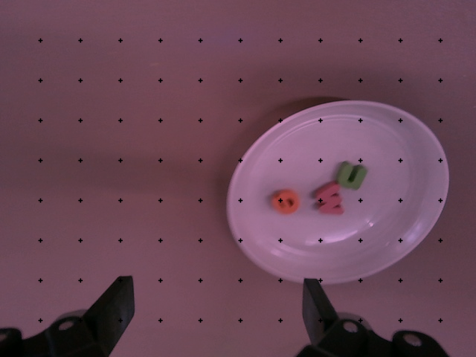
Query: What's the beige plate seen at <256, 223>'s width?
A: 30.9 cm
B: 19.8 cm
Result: B
